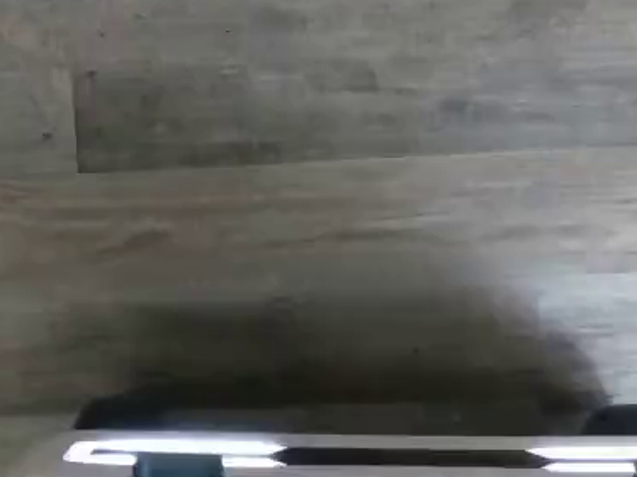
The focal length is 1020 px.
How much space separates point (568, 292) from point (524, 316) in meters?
0.040

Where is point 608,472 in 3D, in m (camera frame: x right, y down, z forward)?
(0.142, 0.114, 0.518)

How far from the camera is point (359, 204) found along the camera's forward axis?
0.826 meters

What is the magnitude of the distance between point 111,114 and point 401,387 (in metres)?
0.322

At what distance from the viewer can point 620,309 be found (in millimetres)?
836

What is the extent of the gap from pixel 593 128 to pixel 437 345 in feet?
0.702

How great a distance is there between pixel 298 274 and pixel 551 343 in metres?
0.210

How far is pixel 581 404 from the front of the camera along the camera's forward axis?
33.06 inches

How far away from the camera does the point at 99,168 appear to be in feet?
2.697

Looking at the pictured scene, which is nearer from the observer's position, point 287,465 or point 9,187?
point 287,465

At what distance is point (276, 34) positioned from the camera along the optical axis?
0.817m

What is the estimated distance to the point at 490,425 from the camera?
836 millimetres

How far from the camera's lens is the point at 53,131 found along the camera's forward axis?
0.819 m

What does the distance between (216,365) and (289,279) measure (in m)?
0.092

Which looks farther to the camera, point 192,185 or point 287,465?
point 192,185

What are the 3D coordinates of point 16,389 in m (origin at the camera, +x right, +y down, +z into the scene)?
(-0.246, 0.123, 0.833)

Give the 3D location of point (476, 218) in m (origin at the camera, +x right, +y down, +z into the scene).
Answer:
(0.127, -0.017, 0.828)

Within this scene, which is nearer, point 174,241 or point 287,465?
point 287,465

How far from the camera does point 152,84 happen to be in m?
0.818

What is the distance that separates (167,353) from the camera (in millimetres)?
832

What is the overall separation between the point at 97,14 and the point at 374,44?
22.5cm
